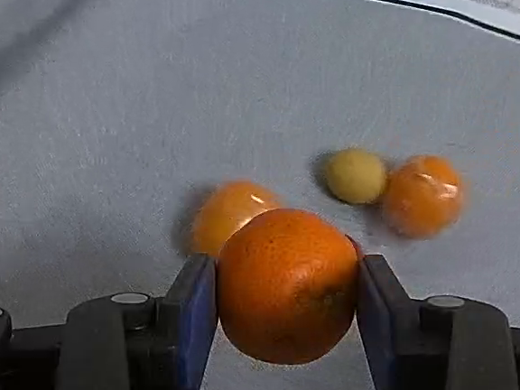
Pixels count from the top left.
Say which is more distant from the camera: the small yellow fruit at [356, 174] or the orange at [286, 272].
the small yellow fruit
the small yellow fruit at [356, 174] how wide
about 3.0 cm
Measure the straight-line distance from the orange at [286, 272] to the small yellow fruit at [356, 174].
about 17.2 cm
